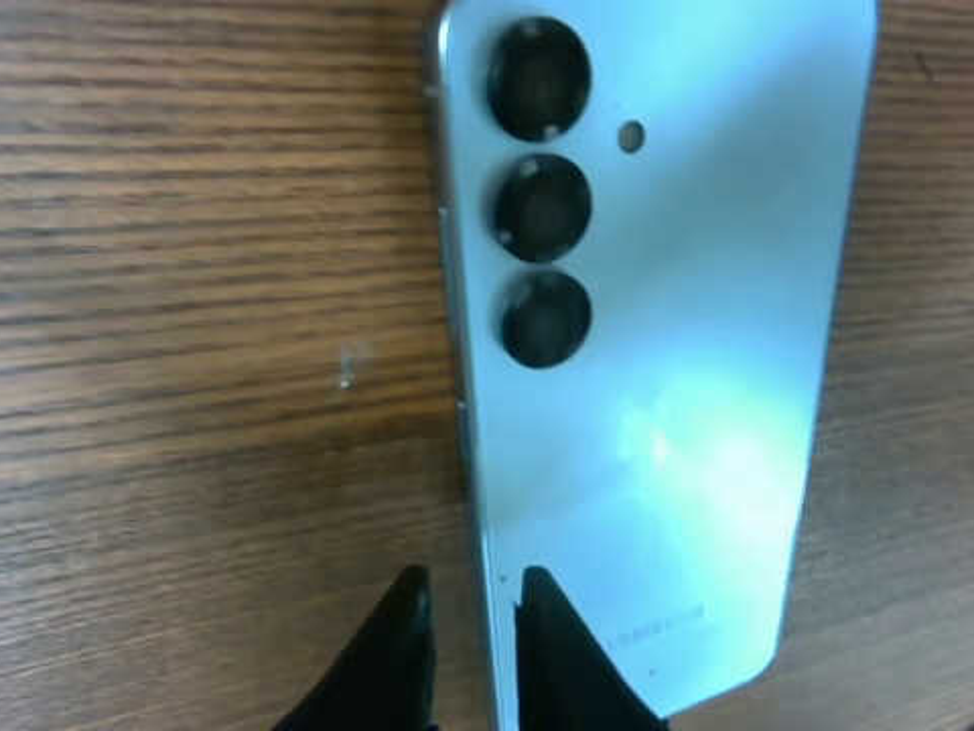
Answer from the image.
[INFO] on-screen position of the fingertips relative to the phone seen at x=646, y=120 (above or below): below
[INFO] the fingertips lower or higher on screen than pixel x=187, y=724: higher
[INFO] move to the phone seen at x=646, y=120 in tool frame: right by 2.3 centimeters, up by 6.3 centimeters and forward by 2.5 centimeters
